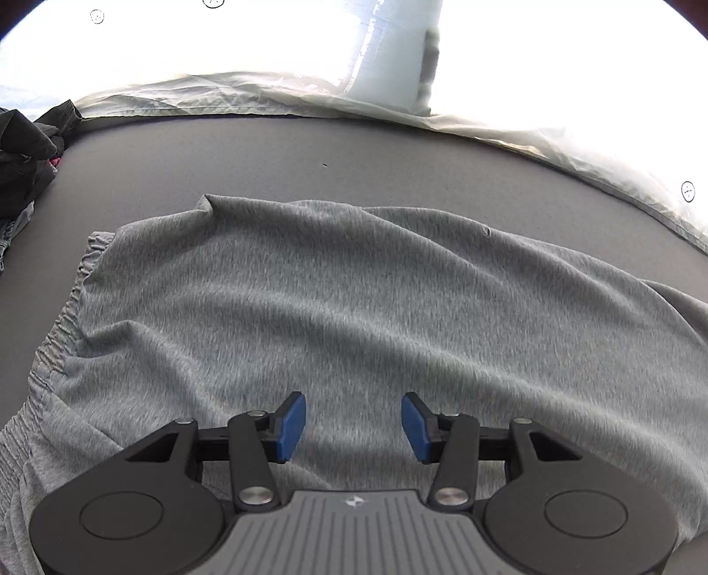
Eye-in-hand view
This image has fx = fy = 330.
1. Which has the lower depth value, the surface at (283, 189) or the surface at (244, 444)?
the surface at (244, 444)
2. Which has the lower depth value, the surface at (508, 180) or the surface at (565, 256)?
the surface at (565, 256)
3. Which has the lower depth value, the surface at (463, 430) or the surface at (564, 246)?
the surface at (463, 430)
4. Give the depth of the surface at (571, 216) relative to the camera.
around 287 mm
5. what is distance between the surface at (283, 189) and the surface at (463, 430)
around 276 mm
